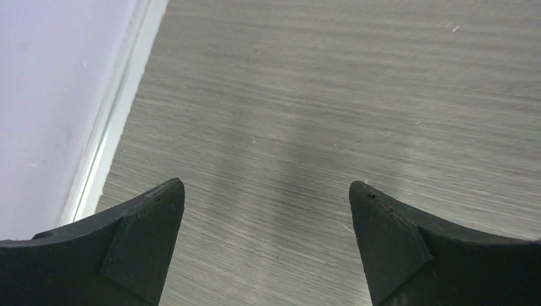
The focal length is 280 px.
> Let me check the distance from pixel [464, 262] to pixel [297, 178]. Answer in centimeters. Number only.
16.9
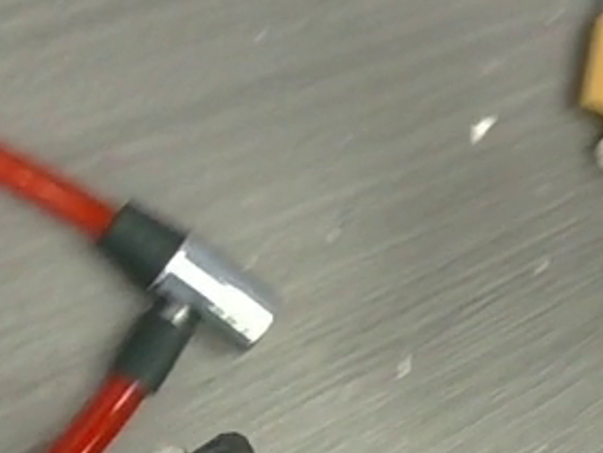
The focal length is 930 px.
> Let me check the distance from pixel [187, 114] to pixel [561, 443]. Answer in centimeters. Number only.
19.9
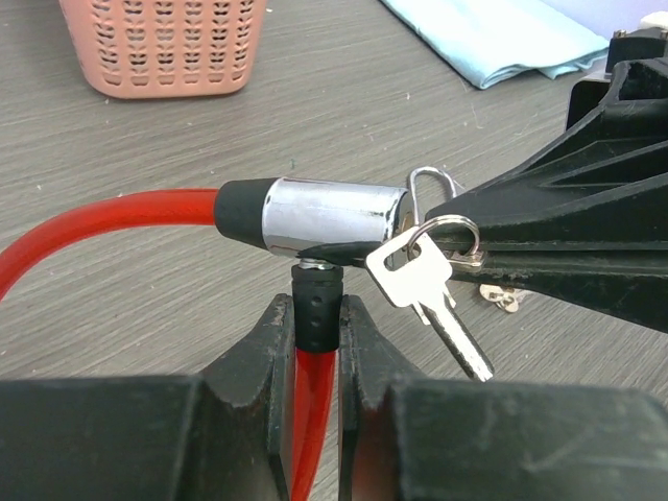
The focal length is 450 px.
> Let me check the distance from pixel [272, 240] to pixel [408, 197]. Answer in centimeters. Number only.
4.2
